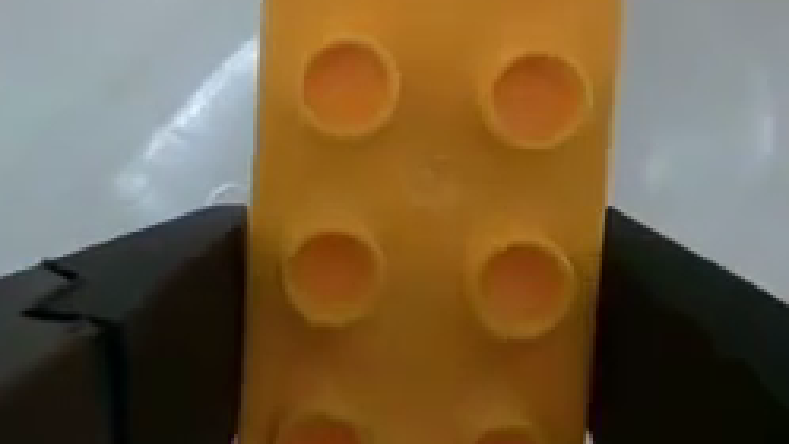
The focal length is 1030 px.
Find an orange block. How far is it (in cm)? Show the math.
Position in the image: (435, 169)
Edge pixels: (253, 157), (607, 180)
Size in the image = √((607 − 253)² + (180 − 157)²) = 355 px
Actual size ≈ 3.2 cm
Distance from the camera = focal length × actual size ÷ size in the image = 1030 × 3.2 ÷ 355 = 9.3 cm
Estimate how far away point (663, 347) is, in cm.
7.9
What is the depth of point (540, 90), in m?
0.093
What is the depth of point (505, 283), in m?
0.092
